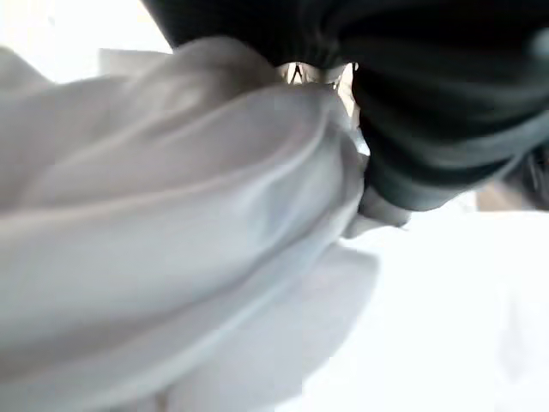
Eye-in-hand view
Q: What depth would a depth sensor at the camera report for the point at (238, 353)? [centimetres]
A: 8.6
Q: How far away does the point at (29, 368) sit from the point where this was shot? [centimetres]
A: 7.0
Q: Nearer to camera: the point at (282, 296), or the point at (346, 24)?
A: point at (346, 24)
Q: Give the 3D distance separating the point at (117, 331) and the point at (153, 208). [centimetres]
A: 3.7
